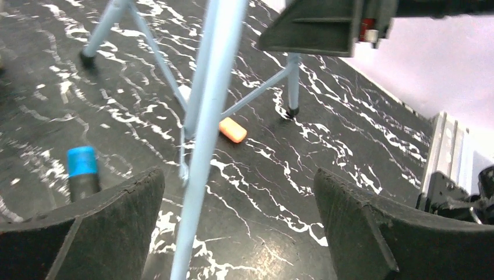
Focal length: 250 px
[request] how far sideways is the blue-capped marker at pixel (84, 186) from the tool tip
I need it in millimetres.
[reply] 158 millimetres left to line up with the blue-capped marker at pixel (84, 186).
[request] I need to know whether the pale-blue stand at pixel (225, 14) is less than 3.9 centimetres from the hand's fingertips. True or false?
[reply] False.
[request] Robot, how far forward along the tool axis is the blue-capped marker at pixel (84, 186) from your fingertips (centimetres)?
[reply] 4.6 centimetres from the fingertips.
